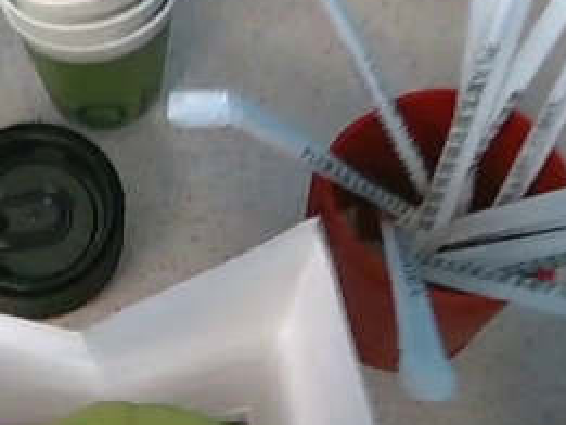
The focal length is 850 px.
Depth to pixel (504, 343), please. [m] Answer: around 0.455 m
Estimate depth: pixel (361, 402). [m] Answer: around 0.168 m
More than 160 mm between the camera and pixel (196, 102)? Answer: yes
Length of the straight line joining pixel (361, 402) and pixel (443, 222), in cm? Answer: around 23.6 cm
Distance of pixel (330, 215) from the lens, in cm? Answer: around 35.2 cm
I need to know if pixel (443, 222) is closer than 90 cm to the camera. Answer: yes
